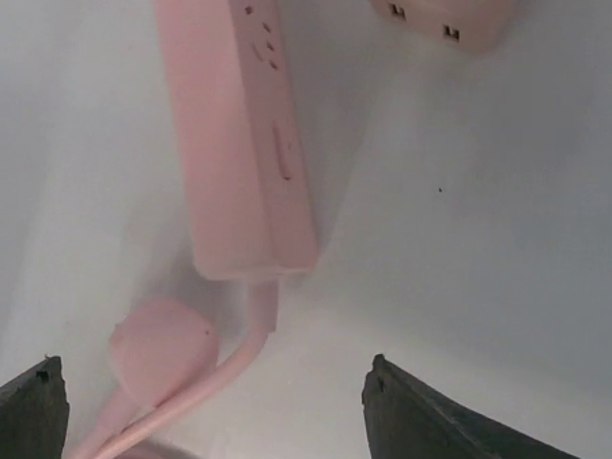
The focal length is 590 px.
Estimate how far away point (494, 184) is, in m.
0.18
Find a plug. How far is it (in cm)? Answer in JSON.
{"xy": [456, 8], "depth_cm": 16.5}
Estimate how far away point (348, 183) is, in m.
0.20
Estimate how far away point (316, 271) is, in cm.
20.7
